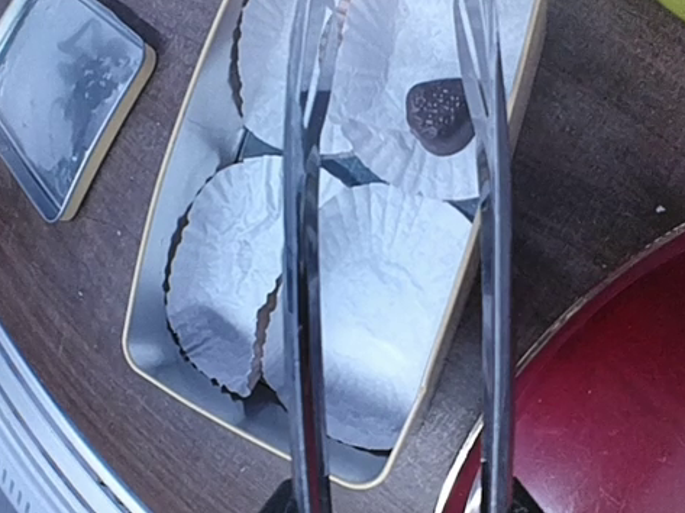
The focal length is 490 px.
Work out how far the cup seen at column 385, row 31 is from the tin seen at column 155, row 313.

150 millimeters

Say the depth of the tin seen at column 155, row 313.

197 millimeters

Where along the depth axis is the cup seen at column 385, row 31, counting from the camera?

183 millimeters

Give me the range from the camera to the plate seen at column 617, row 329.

159 millimeters

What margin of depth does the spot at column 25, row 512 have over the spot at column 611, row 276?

149 millimeters

